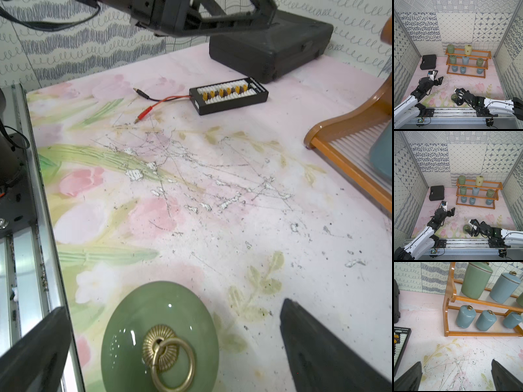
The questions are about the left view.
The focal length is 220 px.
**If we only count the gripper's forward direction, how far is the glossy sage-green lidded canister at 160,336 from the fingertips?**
Close to 17 mm.

